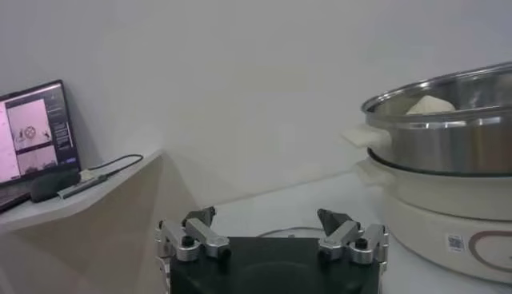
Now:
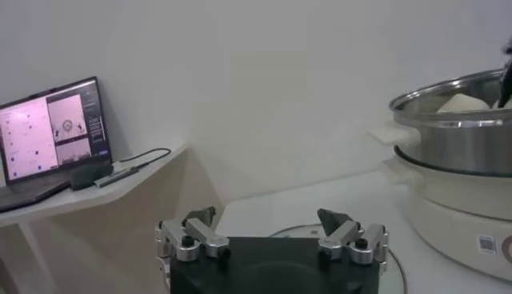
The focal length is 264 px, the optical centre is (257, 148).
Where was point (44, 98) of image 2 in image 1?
[2, 103]
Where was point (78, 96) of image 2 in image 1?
[41, 100]
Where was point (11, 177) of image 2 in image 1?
out of view
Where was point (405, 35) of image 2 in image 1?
[376, 38]
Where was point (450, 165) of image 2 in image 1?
[419, 166]
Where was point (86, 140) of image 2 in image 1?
[51, 147]
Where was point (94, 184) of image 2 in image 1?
[57, 195]
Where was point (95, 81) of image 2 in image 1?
[61, 85]
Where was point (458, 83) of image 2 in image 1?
[426, 85]
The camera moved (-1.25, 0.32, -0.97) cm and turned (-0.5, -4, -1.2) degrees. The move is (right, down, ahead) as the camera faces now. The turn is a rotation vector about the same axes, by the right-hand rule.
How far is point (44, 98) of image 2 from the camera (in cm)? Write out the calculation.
Match in image 1: (2, 103)
Lens distortion: small
With the camera's turn undone = (2, 103) rotated by (0.5, 4, 1.2) degrees = (36, 99)
Shift in x = 36 − 44 = -8 px, too small to triangulate
Estimated depth ≈ 75.6 cm
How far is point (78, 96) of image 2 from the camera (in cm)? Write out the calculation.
Match in image 1: (41, 100)
Lens distortion: small
With the camera's turn undone = (41, 100) rotated by (0.5, 4, 1.2) degrees = (71, 96)
Shift in x = 71 − 78 = -7 px, too small to triangulate
Estimated depth ≈ 74.0 cm
